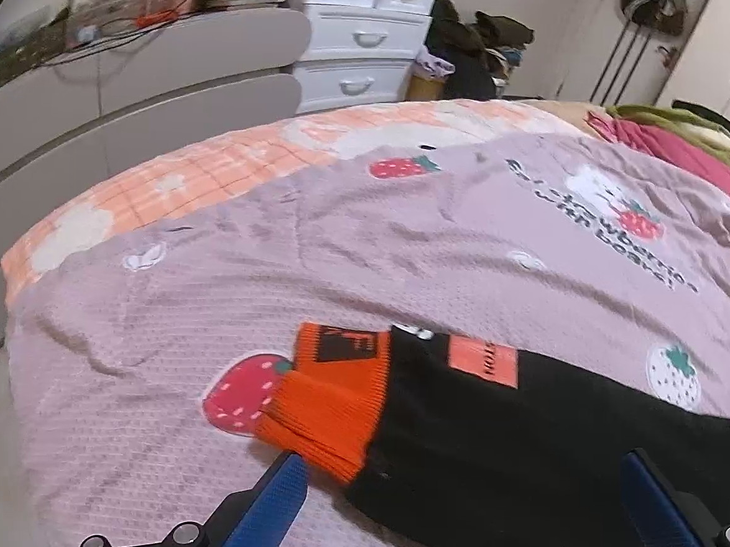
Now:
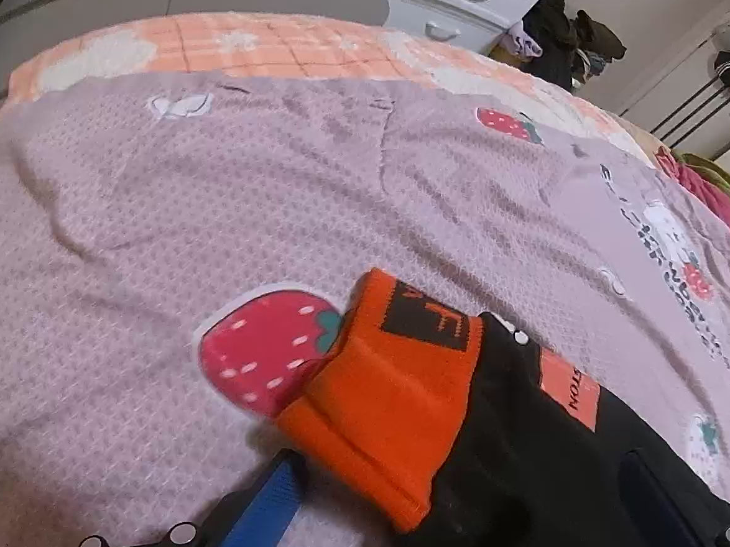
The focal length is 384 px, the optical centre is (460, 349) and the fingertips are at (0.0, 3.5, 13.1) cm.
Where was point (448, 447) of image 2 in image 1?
[372, 424]
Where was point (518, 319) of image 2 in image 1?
[426, 321]
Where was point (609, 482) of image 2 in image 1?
[539, 424]
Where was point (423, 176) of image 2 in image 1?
[331, 243]
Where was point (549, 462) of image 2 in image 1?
[469, 420]
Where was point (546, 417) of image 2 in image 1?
[459, 387]
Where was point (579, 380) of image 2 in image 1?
[493, 351]
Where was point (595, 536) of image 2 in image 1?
[534, 472]
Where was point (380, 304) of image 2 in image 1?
[311, 345]
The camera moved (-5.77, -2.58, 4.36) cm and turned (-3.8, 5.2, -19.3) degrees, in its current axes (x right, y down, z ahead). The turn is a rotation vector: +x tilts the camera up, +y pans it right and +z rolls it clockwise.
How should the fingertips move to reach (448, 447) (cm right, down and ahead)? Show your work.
Same point in image 1: (372, 424)
Lens distortion: small
With the camera's turn undone = (372, 424) rotated by (3.8, -5.2, 19.3) degrees = (320, 360)
Shift in x = 320 − 448 = -128 px
Pixels from centre = 320 − 460 = -140 px
Depth = (focal length × move right − pixels from centre × move ahead) / shift = (384 × (-5.77) − (-140) × 4.36) / (-128) = (-2215.68 − (-610.4)) / (-128) = -1605.28 / (-128) = 12.5 cm
Right of the camera = (x − centre x) × depth / focal length = (448 − 460) × 12.5 / 384 = -0.4 cm
Down from the camera = (y − centre y) × depth / focal length = (447 − 349) × 12.5 / 384 = 3.2 cm
From the fingertips = (right, down, depth) − fingertips = (-0.4, 3.2, 12.5) − (0.0, 3.5, 13.1) = (-0.4, -0.3, -0.6) cm
Would the fingertips close on that exact spot? yes
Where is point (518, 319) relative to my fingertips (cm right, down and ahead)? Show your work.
Same point in image 1: (426, 321)
Lens distortion: small
With the camera's turn undone = (426, 321) rotated by (3.8, -5.2, 19.3) degrees = (406, 279)
Shift in x = 406 − 518 = -112 px
Pixels from centre = 406 − 460 = -54 px
Depth = (focal length × move right − pixels from centre × move ahead) / shift = (384 × (-5.77) − (-54) × 4.36) / (-112) = (-2215.68 − (-235.44)) / (-112) = -1980.24 / (-112) = 17.7 cm
Right of the camera = (x − centre x) × depth / focal length = (518 − 460) × 17.7 / 384 = 2.7 cm
Down from the camera = (y − centre y) × depth / focal length = (319 − 349) × 17.7 / 384 = -1.4 cm
From the fingertips = (right, down, depth) − fingertips = (2.7, -1.4, 17.7) − (0.0, 3.5, 13.1) = (2.7, -4.9, 4.6) cm
Would the fingertips close on that exact spot? no
